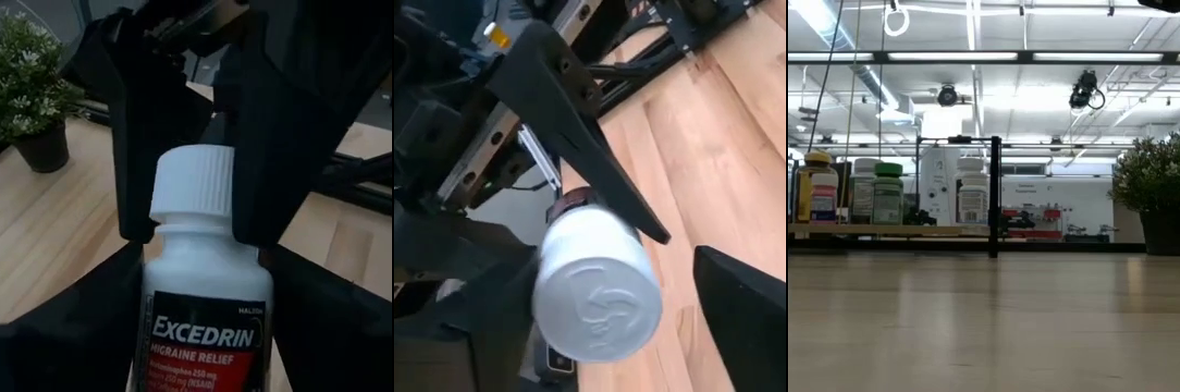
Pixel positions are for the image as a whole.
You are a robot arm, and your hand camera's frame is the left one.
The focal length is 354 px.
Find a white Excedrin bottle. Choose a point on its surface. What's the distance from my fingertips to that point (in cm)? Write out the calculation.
Where the fingertips would meet: at (205, 261), depth ~ 11.0 cm
White Excedrin bottle: at (202, 294), depth ~ 7.9 cm
Ahead = object depth - fingertip depth = 7.9 - 11.0 = -3.1 cm
Right of the fingertips ~ -0.3 cm
Down from the fingertips ~ 0.2 cm
Straight-line distance = sqrt(ahead**2 + right**2 + down**2) = sqrt((-3.1)**2 + (-0.3)**2 + 0.2**2) = 3.1 cm
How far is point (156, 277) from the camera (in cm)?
8.5
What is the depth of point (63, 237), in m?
0.475
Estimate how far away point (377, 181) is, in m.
0.500
